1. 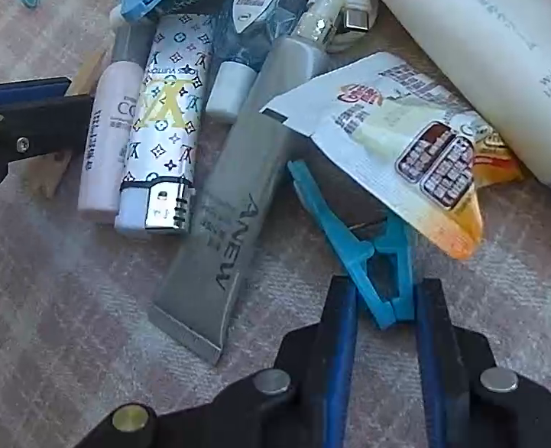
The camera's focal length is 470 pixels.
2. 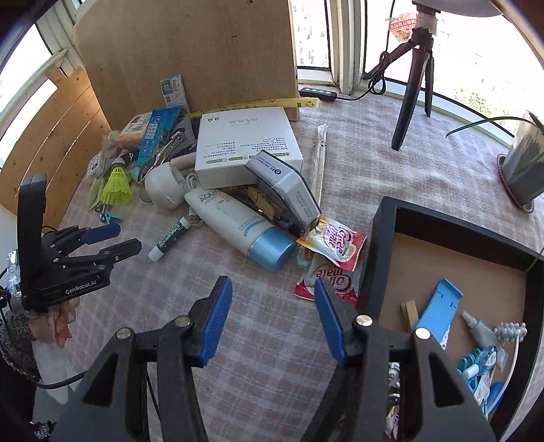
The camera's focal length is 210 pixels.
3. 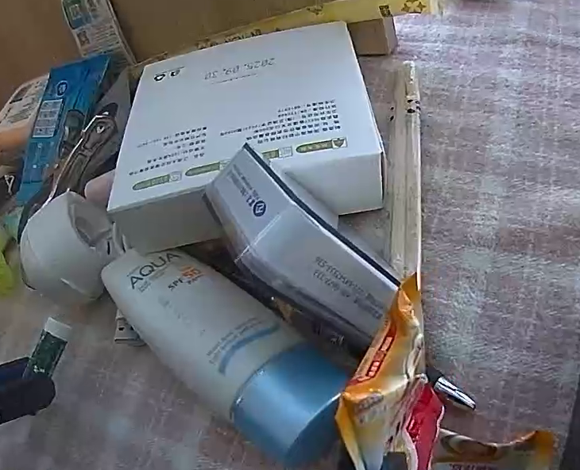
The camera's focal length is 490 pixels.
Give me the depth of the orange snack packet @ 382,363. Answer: 0.108 metres
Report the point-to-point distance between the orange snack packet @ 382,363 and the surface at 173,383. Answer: 0.137 metres
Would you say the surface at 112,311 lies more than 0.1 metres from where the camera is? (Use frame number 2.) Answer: yes
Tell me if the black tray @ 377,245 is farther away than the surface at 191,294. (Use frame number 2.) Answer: no
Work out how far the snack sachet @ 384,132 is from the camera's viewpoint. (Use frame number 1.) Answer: 0.103 metres
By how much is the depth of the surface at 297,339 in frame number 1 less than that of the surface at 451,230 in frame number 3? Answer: 0.100 metres
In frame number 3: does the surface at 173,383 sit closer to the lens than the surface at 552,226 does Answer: no
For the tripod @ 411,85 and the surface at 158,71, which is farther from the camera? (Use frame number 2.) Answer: the surface at 158,71
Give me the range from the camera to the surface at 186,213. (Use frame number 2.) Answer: 0.260 metres
